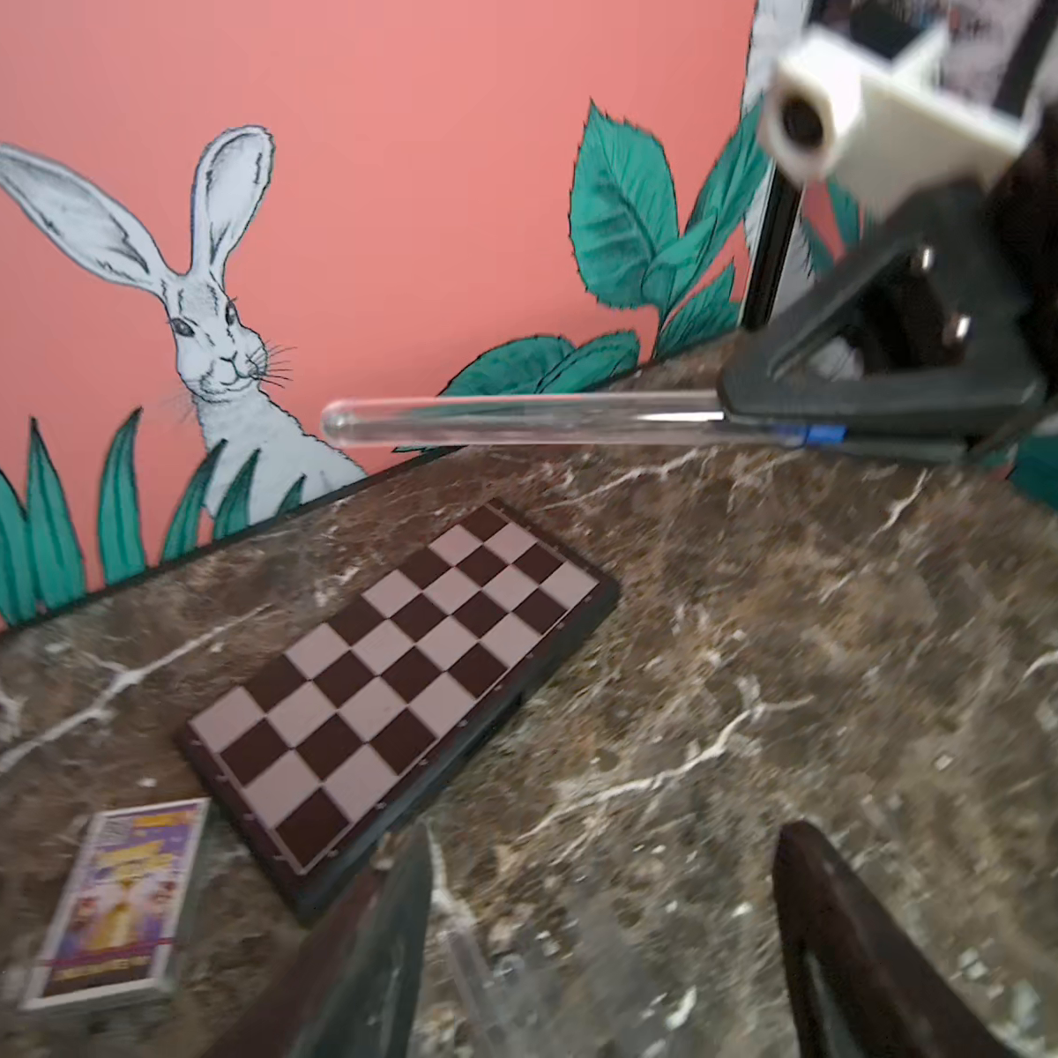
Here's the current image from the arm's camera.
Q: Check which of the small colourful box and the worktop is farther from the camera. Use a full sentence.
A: Of the small colourful box and the worktop, the more remote from the camera is the worktop.
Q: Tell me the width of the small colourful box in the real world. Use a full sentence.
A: A gripper closing on the small colourful box needs an opening of about 6.6 cm.
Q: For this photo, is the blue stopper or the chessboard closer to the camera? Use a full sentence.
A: Between the blue stopper and the chessboard, the lens is nearest to the blue stopper.
